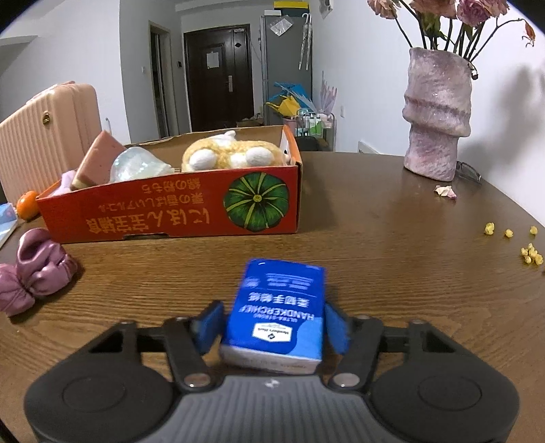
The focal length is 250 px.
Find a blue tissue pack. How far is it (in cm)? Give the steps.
Pixel: (275, 325)
Edges: (232, 309), (323, 322)
Size in the image = sqrt((323 - 232)^2 + (322 - 309)^2) = 92 px
Actual size: about 4.8 cm
Distance = focal length * actual size / size in the image = 250 * 4.8 / 92 = 13.0 cm
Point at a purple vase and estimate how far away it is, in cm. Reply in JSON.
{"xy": [438, 96], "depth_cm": 29.2}
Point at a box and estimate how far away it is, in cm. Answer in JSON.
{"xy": [176, 205], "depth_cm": 22.4}
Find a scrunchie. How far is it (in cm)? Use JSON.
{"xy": [55, 271], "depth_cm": 17.5}
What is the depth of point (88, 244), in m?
0.248
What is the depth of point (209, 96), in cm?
390.5
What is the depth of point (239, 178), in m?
0.210
